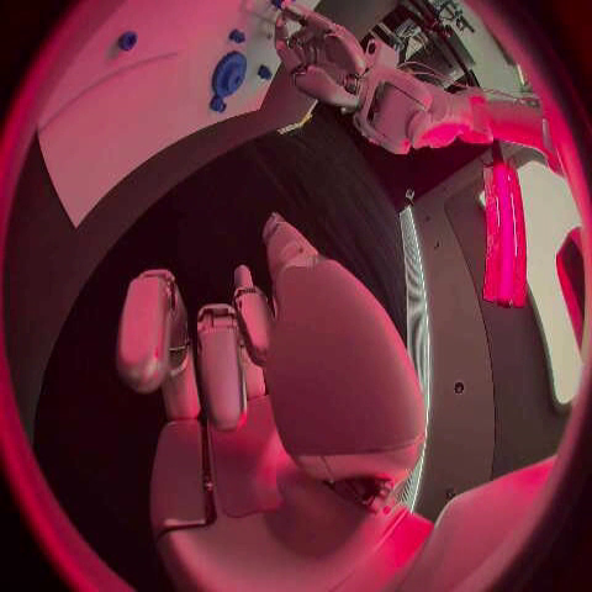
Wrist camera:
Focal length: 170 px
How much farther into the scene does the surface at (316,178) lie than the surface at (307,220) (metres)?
Roughly 0.14 m
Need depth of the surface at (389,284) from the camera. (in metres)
Roughly 1.48 m
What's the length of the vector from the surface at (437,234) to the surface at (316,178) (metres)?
Roughly 1.73 m
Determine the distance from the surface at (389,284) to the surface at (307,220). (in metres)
Roughly 1.06 m
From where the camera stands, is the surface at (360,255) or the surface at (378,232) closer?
The surface at (360,255)
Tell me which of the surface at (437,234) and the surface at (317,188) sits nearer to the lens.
The surface at (317,188)
